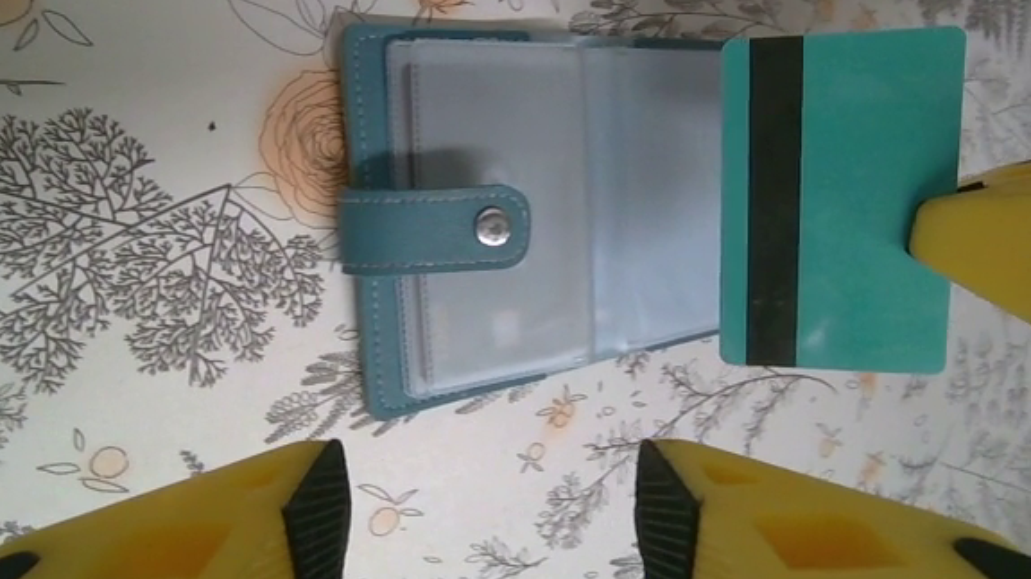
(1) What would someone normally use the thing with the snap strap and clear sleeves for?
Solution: Holding cards
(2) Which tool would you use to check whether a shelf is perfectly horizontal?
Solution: A spirit level
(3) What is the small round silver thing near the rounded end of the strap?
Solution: It is a metal snap button.
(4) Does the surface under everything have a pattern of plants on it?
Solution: Yes, it does
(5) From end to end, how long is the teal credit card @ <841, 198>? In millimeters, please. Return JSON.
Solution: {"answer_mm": 83}
